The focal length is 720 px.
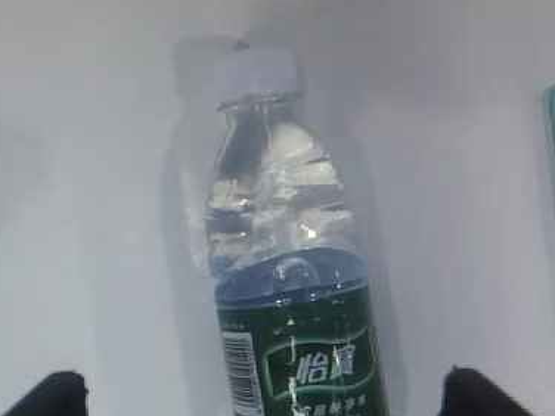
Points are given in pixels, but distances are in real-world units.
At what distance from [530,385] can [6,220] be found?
9.33 inches

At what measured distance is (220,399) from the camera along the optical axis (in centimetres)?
30.9

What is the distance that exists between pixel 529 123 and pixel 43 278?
220mm

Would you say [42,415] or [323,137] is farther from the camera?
[323,137]

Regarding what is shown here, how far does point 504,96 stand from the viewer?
1.064 ft

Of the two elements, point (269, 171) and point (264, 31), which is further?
point (264, 31)

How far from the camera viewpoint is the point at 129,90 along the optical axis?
1.010 ft

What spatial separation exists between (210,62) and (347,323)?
5.01 inches

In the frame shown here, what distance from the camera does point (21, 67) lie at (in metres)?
0.304

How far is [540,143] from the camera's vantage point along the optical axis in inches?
12.82

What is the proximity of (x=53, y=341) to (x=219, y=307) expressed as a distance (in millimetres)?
80

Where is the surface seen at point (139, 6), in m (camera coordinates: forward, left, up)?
(0.309, 0.059, 0.085)

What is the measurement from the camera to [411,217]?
1.046 feet

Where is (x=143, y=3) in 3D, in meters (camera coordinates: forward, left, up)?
(0.309, 0.057, 0.087)

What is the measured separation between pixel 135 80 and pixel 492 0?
159 mm

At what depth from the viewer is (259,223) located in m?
0.276

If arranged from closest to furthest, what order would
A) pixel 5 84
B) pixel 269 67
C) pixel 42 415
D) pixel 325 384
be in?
pixel 42 415, pixel 325 384, pixel 269 67, pixel 5 84

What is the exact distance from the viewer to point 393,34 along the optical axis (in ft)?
1.050

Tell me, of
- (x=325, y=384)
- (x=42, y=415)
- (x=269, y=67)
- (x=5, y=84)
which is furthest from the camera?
(x=5, y=84)

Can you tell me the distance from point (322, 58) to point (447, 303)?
120 mm

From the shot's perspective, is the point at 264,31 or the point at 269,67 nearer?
the point at 269,67

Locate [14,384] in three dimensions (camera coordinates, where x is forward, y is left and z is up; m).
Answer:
(0.300, 0.111, -0.074)

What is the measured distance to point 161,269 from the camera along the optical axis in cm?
30.7
